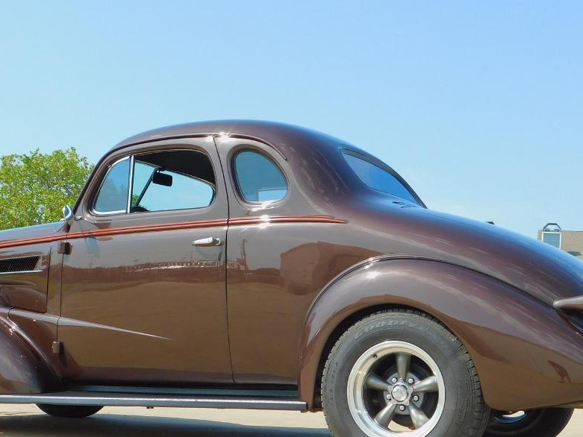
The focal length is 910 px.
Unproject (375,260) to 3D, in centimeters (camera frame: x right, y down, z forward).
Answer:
(42, 21, 461)

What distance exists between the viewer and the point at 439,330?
170 inches

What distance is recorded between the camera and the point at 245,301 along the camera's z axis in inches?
194

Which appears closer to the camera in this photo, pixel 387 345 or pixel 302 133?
pixel 387 345

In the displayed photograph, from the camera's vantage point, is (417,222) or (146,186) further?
(146,186)

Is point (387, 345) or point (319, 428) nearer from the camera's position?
point (387, 345)

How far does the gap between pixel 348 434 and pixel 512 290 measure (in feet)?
3.47

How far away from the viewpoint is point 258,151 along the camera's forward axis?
5316mm

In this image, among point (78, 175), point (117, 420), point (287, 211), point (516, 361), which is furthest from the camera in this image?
point (78, 175)

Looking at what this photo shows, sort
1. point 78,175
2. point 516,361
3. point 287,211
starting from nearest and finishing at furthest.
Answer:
point 516,361, point 287,211, point 78,175

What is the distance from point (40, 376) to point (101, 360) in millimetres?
424

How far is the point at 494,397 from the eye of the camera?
421 cm

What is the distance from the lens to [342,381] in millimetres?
4472

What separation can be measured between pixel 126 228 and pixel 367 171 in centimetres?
152

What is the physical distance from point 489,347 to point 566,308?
420mm

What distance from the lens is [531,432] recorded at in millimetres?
5837

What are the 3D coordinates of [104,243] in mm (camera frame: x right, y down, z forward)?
(-1146, 153, 5570)

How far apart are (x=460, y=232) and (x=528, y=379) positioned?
82 cm

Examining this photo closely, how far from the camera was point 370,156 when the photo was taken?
598cm

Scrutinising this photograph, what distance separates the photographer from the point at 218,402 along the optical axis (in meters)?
4.76

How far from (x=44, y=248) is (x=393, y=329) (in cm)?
255

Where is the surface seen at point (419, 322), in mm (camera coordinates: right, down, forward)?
(609, 498, 4363)

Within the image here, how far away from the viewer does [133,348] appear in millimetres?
5315
